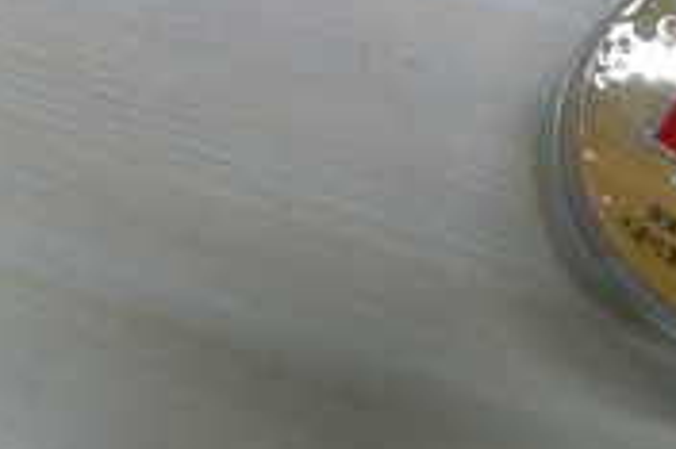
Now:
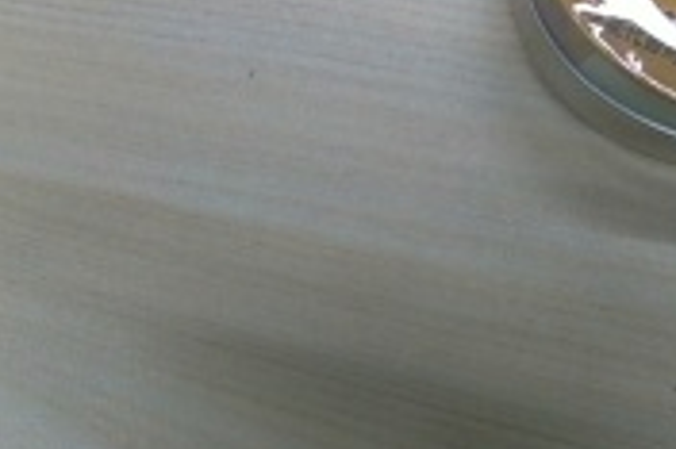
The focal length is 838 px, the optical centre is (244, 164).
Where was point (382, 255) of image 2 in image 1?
[392, 403]
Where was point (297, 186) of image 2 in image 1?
[318, 325]
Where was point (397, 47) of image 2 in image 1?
[425, 199]
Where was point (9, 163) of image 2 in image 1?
[38, 266]
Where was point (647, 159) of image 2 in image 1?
[645, 339]
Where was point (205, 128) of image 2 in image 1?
[234, 256]
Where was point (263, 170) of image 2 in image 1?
[286, 305]
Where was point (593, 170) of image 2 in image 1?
[595, 344]
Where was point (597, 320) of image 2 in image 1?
out of view
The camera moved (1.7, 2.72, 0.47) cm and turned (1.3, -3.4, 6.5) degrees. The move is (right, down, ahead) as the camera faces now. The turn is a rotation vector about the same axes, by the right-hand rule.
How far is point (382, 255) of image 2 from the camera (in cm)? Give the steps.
In image 1: (392, 403)
Lens distortion: small
Corrected for the turn = (392, 403) rotated by (-1.3, 3.4, -6.5) degrees = (473, 405)
Shift in y = 405 - 255 = 150 px
Pixels from centre = 405 - 164 = 241 px
Depth = (focal length * move down - pixels from centre * move ahead) / shift = (838 * 2.72 - 241 * 0.47) / 150 = (2279.36 - 113.27) / 150 = 2166.09 / 150 = 14.4 cm
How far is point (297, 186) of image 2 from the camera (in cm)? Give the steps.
In image 1: (318, 325)
Lens distortion: small
Corrected for the turn = (318, 325) rotated by (-1.3, 3.4, -6.5) degrees = (388, 334)
Shift in y = 334 - 186 = 148 px
Pixels from centre = 334 - 164 = 170 px
Depth = (focal length * move down - pixels from centre * move ahead) / shift = (838 * 2.72 - 170 * 0.47) / 148 = (2279.36 - 79.9) / 148 = 2199.46 / 148 = 14.9 cm
